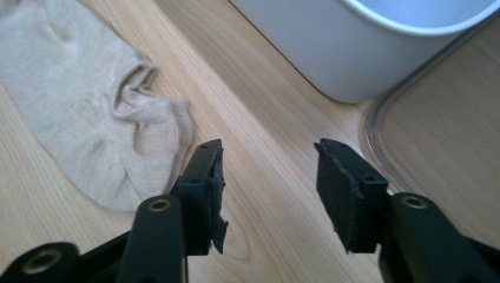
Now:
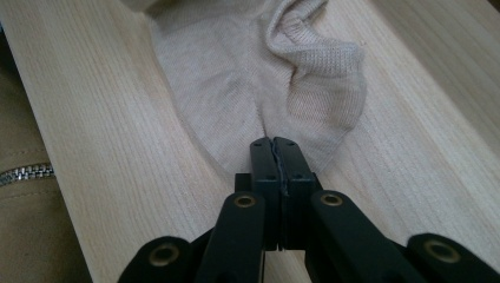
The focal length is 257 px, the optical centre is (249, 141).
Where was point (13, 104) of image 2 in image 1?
out of view
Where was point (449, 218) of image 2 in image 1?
[238, 173]
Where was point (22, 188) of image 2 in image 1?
out of view
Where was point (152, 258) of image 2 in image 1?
on the gripper
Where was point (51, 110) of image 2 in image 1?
out of view
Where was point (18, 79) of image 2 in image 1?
out of view
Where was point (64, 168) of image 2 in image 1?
out of view
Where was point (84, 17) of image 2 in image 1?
out of view
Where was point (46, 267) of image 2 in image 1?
out of view
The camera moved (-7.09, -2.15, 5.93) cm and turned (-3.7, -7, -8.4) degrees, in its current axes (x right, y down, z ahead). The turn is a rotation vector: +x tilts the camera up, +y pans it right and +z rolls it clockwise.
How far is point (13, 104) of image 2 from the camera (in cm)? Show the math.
Same point in image 1: out of view, so can't triangulate
Estimated depth: about 13.6 cm
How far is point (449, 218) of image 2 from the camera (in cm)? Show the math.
Same point in image 1: (238, 173)
Lens distortion: small
Without the rotation = (238, 173) rotated by (3.7, 7, 8.4) degrees = (266, 157)
Shift in x = 266 - 449 = -183 px
Pixels from centre = 266 - 249 = 17 px
Depth = (focal length * move right - pixels from centre * move ahead) / shift = (257 * (-7.09) - 17 * 5.93) / (-183) = (-1822.13 - 100.81) / (-183) = -1922.94 / (-183) = 10.5 cm
